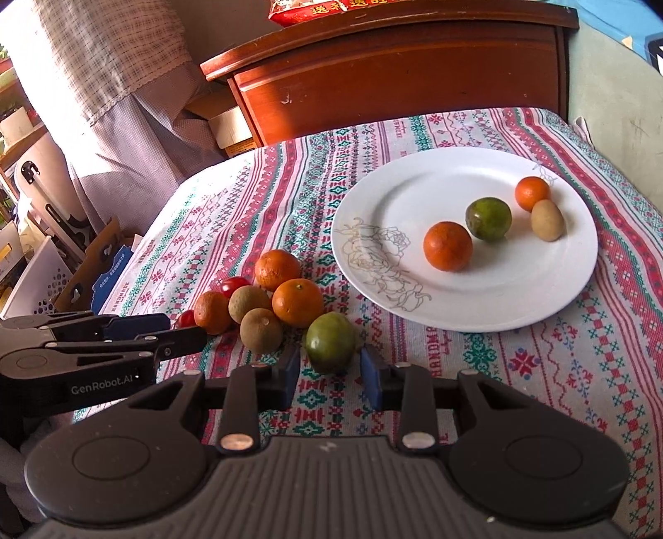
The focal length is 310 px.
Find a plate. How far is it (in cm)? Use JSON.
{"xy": [551, 299], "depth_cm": 13.7}
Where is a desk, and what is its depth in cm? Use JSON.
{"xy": [503, 356], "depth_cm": 14.0}
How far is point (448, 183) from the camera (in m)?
0.243
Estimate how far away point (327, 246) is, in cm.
24.0
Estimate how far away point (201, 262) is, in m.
0.276
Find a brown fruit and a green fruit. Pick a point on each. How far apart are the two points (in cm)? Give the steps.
Brown fruit: pixel (262, 330), depth ≈ 17.5 cm
Green fruit: pixel (330, 346), depth ≈ 15.3 cm
Gap in the image plane ≈ 4.0 cm
Depth gap = 17.5 - 15.3 = 2.2 cm
Distance = √(gap in the image plane² + depth gap²) = √(4.0² + 2.2²) = 4.6 cm
